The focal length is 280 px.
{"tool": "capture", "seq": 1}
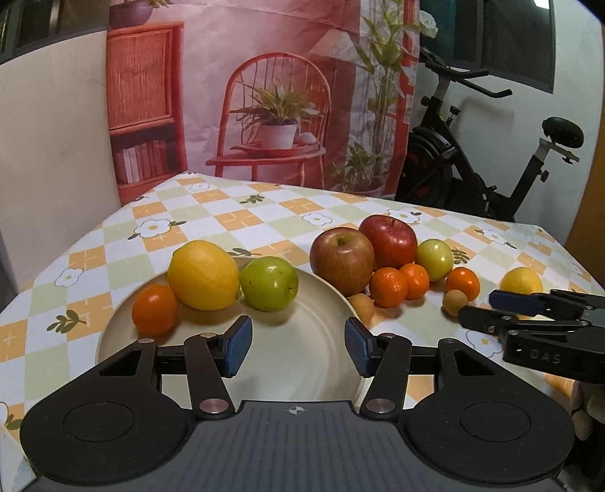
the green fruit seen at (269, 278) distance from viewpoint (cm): 23.5
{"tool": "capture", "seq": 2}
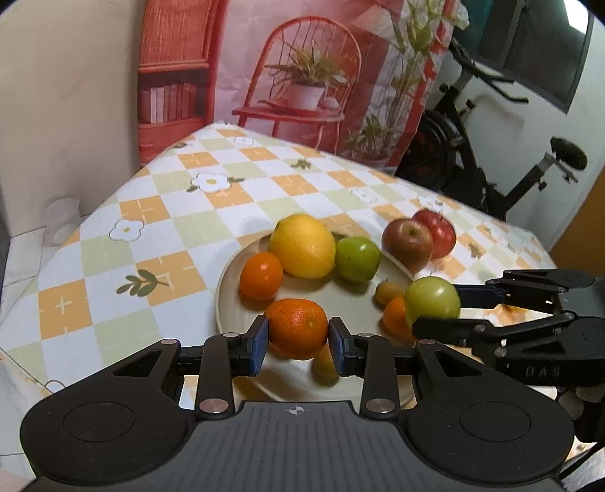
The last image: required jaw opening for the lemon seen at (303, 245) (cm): 6.1
